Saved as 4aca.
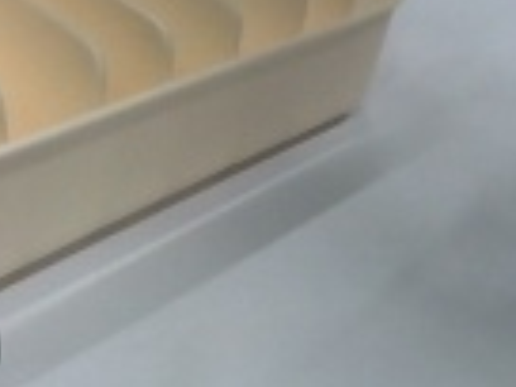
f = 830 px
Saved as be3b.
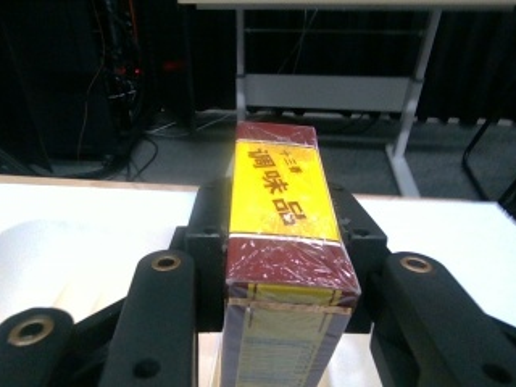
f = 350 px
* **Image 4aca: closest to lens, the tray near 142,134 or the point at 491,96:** The tray near 142,134.
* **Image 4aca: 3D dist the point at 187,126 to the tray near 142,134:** 1.8 cm.
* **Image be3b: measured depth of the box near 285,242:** 7.2 cm.
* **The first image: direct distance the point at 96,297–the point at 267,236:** 5.6 cm.
